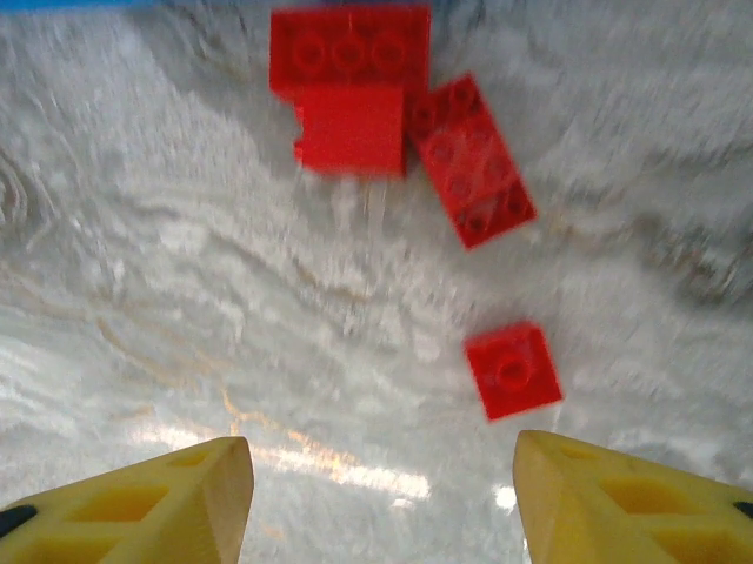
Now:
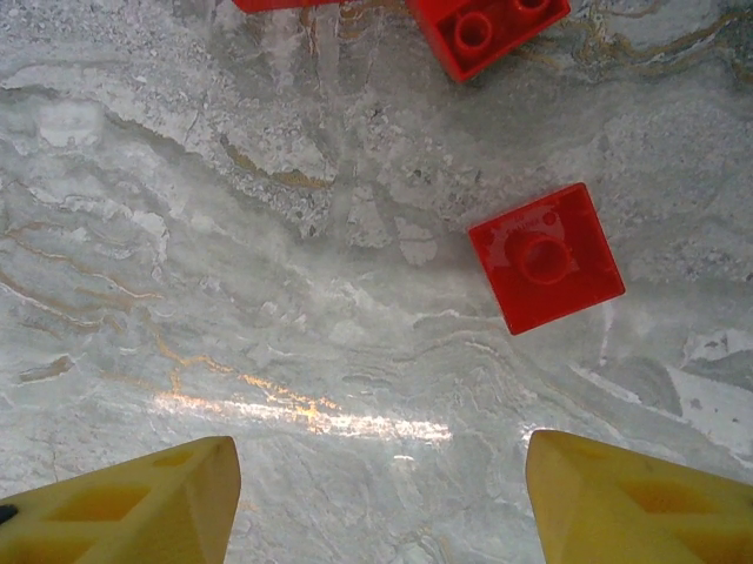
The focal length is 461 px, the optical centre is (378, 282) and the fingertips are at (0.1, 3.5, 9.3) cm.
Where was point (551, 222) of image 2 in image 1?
[519, 344]
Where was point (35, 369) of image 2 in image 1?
[123, 411]
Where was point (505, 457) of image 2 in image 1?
[477, 510]
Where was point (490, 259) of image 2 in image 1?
[476, 364]
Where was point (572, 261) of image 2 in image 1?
[532, 373]
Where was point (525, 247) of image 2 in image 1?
[501, 359]
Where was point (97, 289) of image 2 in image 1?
[183, 356]
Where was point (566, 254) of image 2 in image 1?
[527, 370]
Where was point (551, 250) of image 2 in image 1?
[518, 363]
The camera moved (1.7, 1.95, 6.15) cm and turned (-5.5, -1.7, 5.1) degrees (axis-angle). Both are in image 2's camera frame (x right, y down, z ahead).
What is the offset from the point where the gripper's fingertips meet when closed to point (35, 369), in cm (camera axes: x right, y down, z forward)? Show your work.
Same point in image 1: (123, 411)
Lens distortion: small
Without the rotation = (123, 411) rotated by (5.5, 1.7, -5.1) degrees = (156, 383)
Shift in x = 156 - 35 = 121 px
Pixels from centre = 156 - 378 = -222 px
Depth = (focal length · move right - pixels from centre · move ahead) / shift = (461 · 1.7 - (-222) · 6.15) / 121 = (783.7 - (-1365.3)) / 121 = 2149 / 121 = 17.8 cm
Right of the camera ≈ -13.4 cm
Down from the camera ≈ 3.4 cm
Offset = (right, down, depth) - fingertips = (-13.4, 3.4, 17.8) - (0.1, 3.5, 9.3) = (-13.5, -0.1, 8.5) cm
Is that point where the fingertips would close? no
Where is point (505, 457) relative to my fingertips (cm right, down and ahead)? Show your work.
Same point in image 1: (477, 510)
Lens distortion: small
Without the rotation = (477, 510) rotated by (5.5, 1.7, -5.1) degrees = (504, 449)
Shift in y = 449 - 457 = -8 px, too small to triangulate
Estimated depth ≈ 15.7 cm
Right of the camera = (x - centre x) · depth / focal length = (505 - 378) · 15.7 / 461 = 4.3 cm
Down from the camera = (y - centre y) · depth / focal length = (457 - 282) · 15.7 / 461 = 6.0 cm
Offset = (right, down, depth) - fingertips = (4.3, 6.0, 15.7) - (0.1, 3.5, 9.3) = (4.2, 2.5, 6.4) cm
Is that point where the fingertips would close? no
